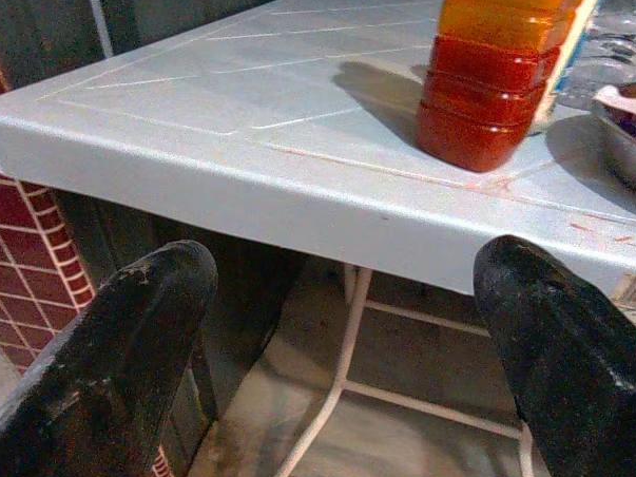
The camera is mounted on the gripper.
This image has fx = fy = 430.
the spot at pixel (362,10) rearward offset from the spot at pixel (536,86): 15 in
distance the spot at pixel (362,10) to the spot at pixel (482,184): 19 in
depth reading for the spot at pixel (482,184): 9 in
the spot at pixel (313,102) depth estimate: 12 in
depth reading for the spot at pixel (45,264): 15 in
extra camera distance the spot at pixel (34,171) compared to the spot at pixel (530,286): 7 in
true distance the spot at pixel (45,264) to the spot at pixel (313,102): 11 in
